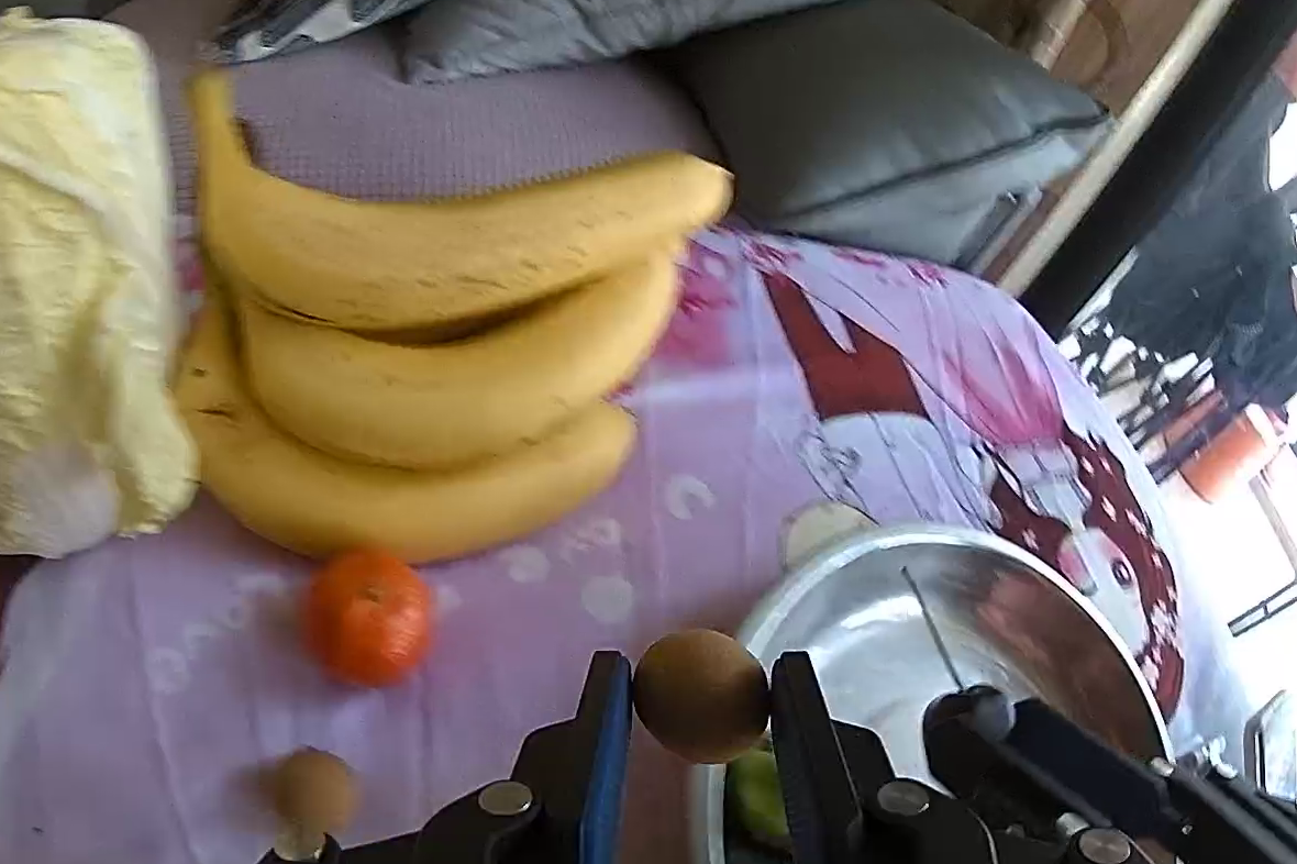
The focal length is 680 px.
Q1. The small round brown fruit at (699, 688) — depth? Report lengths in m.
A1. 0.118

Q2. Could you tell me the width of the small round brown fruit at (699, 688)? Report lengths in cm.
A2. 2.7

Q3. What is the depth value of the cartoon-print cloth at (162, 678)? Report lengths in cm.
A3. 15.4

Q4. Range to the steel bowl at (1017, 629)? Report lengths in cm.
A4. 27.5

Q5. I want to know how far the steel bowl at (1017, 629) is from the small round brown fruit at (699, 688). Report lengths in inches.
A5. 8.5

